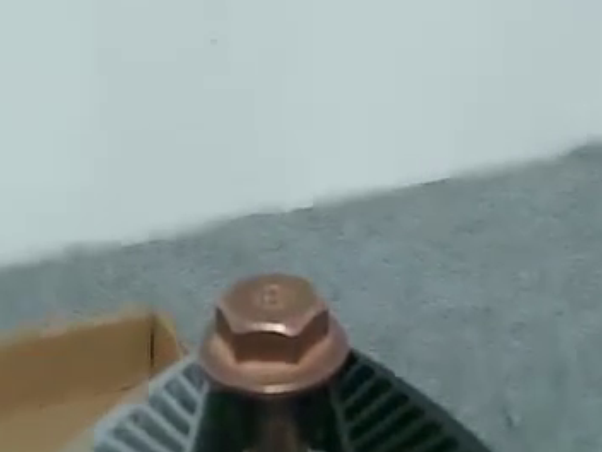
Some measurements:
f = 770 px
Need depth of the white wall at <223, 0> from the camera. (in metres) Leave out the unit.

0.452

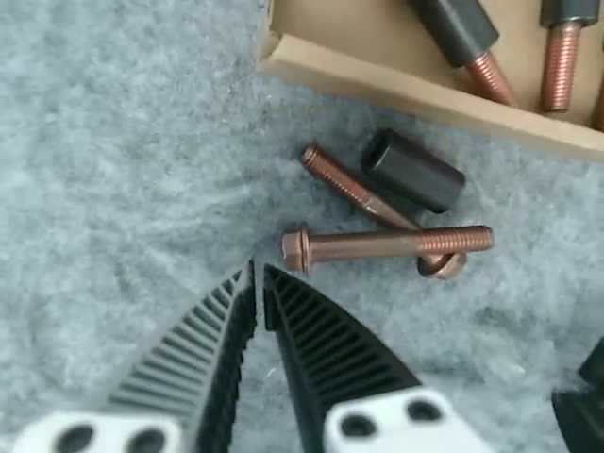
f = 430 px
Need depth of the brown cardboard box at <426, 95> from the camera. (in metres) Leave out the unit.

0.124

